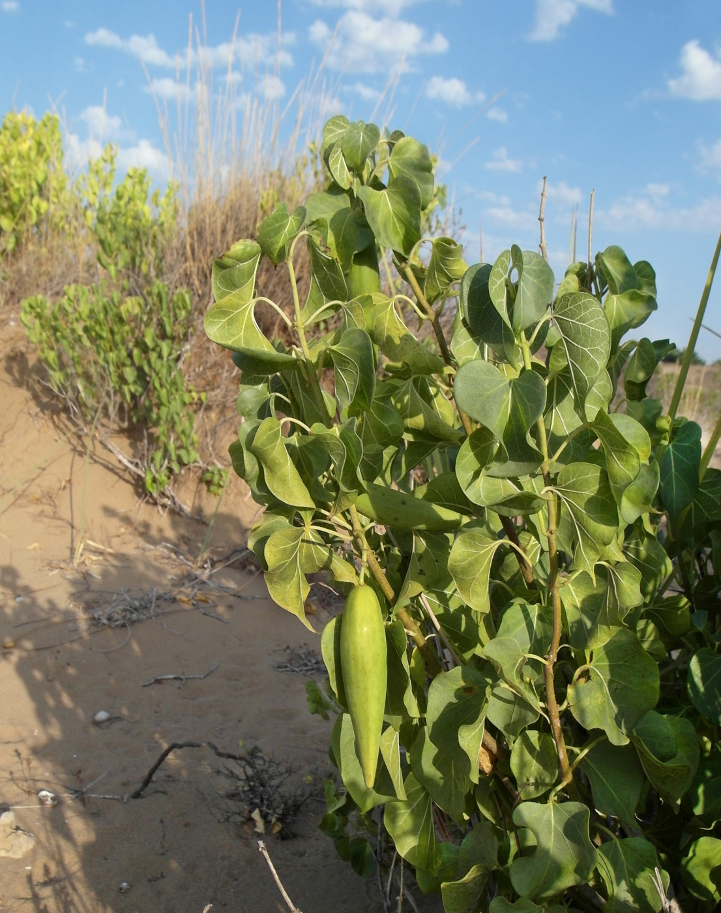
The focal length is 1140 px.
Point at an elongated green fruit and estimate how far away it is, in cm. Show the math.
Location: (364, 673)
Edge pixels: (360, 586), (369, 787)
Span in the image = sqrt((369 - 360)**2 + (787 - 586)**2) = 201 px
Actual span ~ 10.2 cm
Depth = focal length * actual span / span in the image = 1140 * 10.2 / 201 = 57.9 cm
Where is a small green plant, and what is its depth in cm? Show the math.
Location: (122, 365)
Edge pixels: (66, 289), (193, 462)
Span in the image = sqrt((193 - 66)**2 + (462 - 289)**2) = 215 px
Actual span ~ 42.8 cm
Depth = focal length * actual span / span in the image = 1140 * 42.8 / 215 = 226.9 cm
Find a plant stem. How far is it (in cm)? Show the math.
Location: (305, 342)
Edge pixels: (294, 242), (326, 426)
Span in the image = sqrt((326 - 294)**2 + (426 - 242)**2) = 187 px
Actual span ~ 10.0 cm
Depth = focal length * actual span / span in the image = 1140 * 10.0 / 187 = 61.0 cm
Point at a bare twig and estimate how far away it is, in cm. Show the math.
Location: (590, 234)
Edge pixels: (588, 289), (592, 190)
Span in the image = sqrt((592 - 588)**2 + (289 - 190)**2) = 99 px
Actual span ~ 6.7 cm
Depth = focal length * actual span / span in the image = 1140 * 6.7 / 99 = 77.2 cm
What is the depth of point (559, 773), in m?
0.69
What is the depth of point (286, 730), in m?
1.43
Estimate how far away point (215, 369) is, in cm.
253.3
